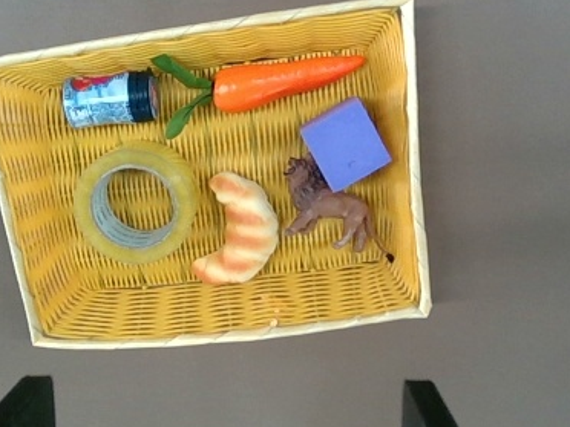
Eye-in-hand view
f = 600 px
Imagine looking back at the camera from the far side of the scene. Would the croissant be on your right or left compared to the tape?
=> Left.
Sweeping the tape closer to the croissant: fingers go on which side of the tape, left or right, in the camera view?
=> Left.
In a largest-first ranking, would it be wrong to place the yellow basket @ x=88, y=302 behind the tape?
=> Yes.
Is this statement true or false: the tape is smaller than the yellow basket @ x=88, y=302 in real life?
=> True.
